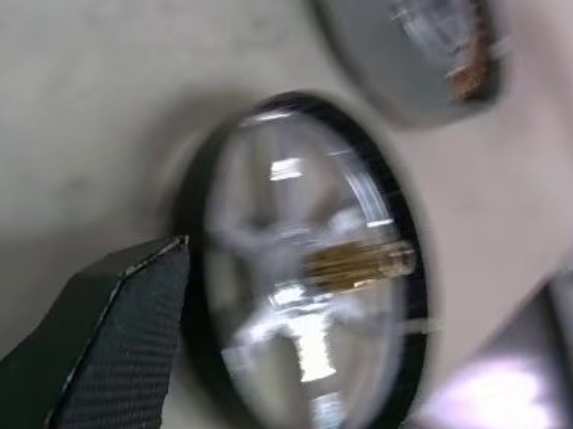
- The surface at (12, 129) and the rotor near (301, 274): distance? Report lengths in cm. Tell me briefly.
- I'd say 7.6 cm.
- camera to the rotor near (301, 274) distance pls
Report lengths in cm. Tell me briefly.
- 15.6 cm.
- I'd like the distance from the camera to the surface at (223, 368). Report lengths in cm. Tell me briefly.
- About 12.4 cm.
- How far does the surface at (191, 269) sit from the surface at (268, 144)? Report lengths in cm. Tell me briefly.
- 4.5 cm or so.
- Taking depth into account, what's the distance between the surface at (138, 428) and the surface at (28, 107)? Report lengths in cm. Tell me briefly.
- I'd say 6.8 cm.
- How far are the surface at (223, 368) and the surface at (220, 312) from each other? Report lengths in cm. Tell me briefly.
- Around 1.2 cm, point to point.
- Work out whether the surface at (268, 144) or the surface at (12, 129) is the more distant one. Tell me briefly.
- The surface at (268, 144) is the farther one.
